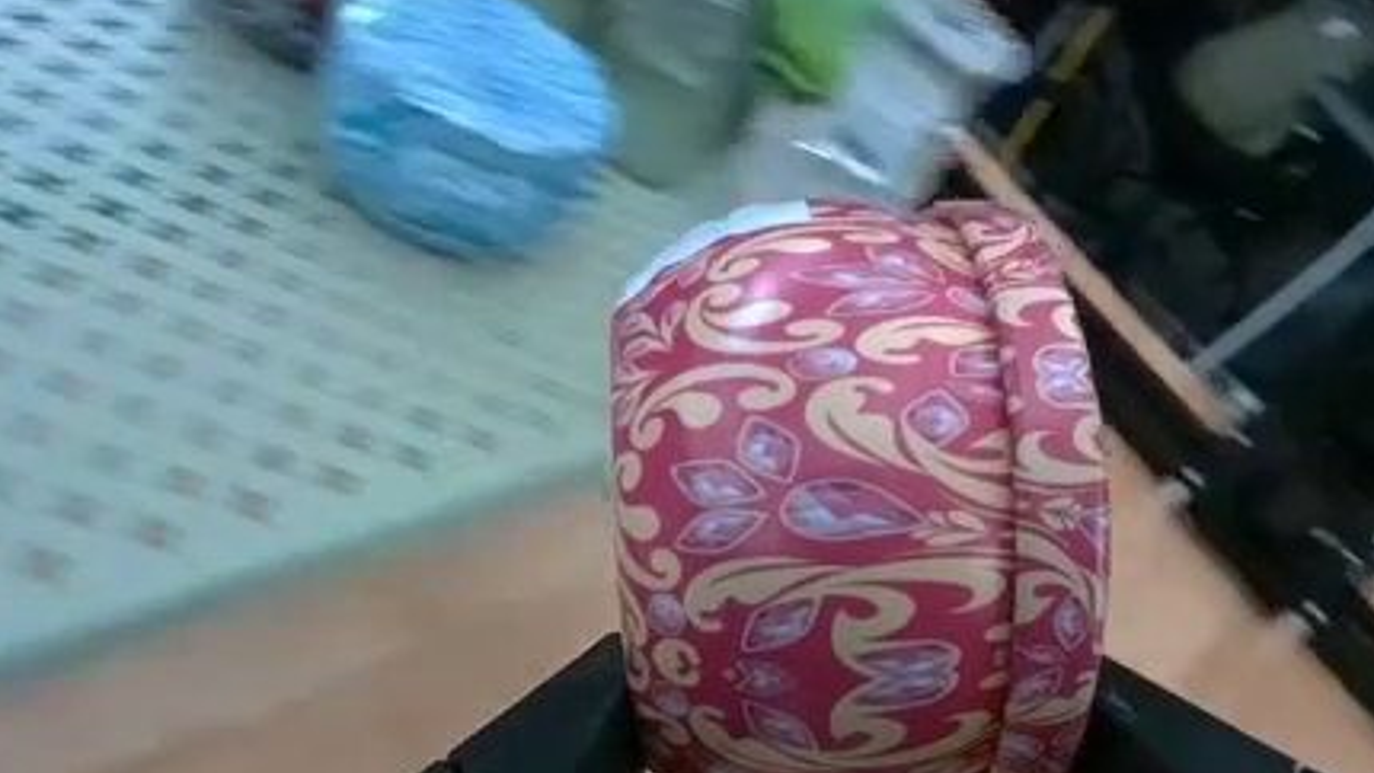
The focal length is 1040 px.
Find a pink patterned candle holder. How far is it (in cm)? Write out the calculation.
Position in the image: (861, 515)
Edges: (614, 525), (1106, 510)
Apparent span = √((1106 − 614)² + (525 − 510)²) = 492 px
Physical span ≈ 4.0 cm
Depth = focal length × physical span ÷ apparent span = 1040 × 4.0 ÷ 492 = 8.5 cm
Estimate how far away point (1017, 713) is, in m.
0.08
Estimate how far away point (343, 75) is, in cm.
21.8
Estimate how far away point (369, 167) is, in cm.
22.6
